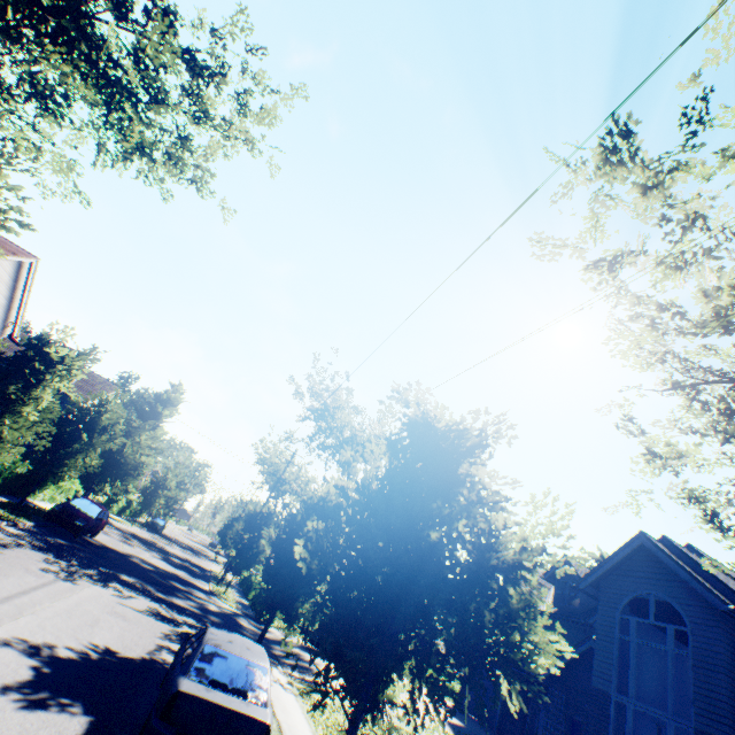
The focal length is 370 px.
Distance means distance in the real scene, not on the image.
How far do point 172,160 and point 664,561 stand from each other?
73.3 ft

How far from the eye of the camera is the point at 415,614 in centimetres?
524

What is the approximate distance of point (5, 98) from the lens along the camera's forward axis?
10.2 meters

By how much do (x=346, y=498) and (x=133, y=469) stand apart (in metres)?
24.0

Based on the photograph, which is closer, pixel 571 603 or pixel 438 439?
pixel 438 439

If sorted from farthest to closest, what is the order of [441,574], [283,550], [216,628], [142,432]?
[142,432]
[283,550]
[216,628]
[441,574]

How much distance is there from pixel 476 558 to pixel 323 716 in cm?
1175

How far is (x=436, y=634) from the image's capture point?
219 inches

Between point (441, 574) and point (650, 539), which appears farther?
point (650, 539)

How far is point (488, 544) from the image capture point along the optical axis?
5430 millimetres

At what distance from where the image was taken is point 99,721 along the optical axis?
6.02 m

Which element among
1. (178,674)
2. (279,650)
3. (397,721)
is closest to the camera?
(178,674)

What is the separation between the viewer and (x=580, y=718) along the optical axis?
16.1 metres

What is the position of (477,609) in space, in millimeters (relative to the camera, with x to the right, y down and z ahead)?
(1661, 3662, 5566)

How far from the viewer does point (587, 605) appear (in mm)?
22047

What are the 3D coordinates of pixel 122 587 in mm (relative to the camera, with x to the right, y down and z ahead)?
(-9565, 8579, 14336)

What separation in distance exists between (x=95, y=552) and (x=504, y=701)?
2478cm

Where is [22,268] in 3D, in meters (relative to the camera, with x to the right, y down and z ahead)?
(-24.62, -7.09, 26.22)

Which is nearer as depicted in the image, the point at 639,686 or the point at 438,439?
the point at 438,439

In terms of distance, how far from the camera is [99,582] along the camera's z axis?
43.7 feet

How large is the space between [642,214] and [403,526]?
656 cm

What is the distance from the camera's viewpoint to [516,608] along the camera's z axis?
5.41 m

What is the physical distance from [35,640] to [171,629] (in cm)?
615
